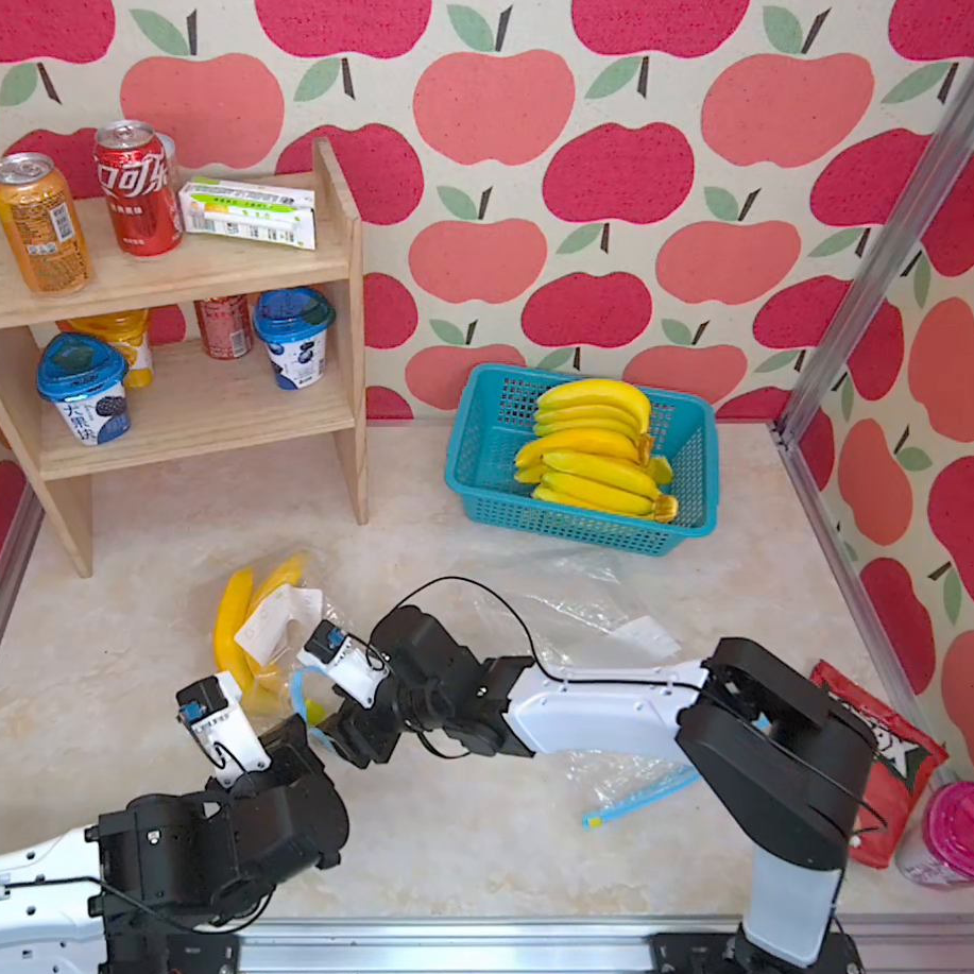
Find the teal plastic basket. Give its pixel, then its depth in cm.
(492, 414), 120.2 cm
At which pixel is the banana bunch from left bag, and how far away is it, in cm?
(592, 412), 111.3 cm
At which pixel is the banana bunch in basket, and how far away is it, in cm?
(595, 450), 110.8 cm
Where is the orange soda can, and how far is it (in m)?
(35, 199), 0.668 m
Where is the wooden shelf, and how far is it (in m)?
(195, 409), 0.974 m
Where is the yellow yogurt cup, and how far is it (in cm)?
(126, 330), 90.6 cm
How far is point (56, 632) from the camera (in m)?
1.007
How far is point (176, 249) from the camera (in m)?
0.792
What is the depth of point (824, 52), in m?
0.858
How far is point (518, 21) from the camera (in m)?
0.846
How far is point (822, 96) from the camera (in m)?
0.892
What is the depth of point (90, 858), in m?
0.519
